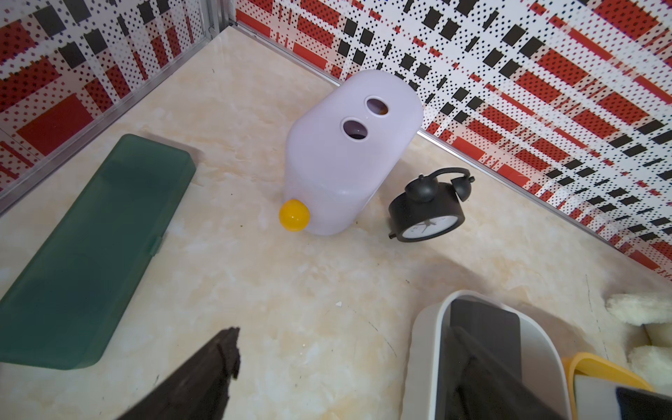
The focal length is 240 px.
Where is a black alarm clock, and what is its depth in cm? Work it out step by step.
Pixel: (425, 212)
Opposite edges: (391, 216), (470, 193)
Span in pixels = √((470 − 391)² + (216 − 193)²) = 82 px
Real span ≈ 9.6 cm
Distance = focal length × real span ÷ span in pixels = 240 × 9.6 ÷ 82 = 28.1 cm
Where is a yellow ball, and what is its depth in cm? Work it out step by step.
Pixel: (295, 213)
Opposite edges: (283, 205), (305, 227)
Span in pixels = √((305 − 283)² + (227 − 205)²) = 31 px
Real span ≈ 3.0 cm
Distance = focal length × real span ÷ span in pixels = 240 × 3.0 ÷ 31 = 23.2 cm
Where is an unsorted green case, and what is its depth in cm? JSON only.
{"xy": [64, 303], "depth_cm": 18.3}
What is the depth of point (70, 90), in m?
0.274
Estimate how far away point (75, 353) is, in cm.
17.5
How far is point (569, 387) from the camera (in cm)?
25.0
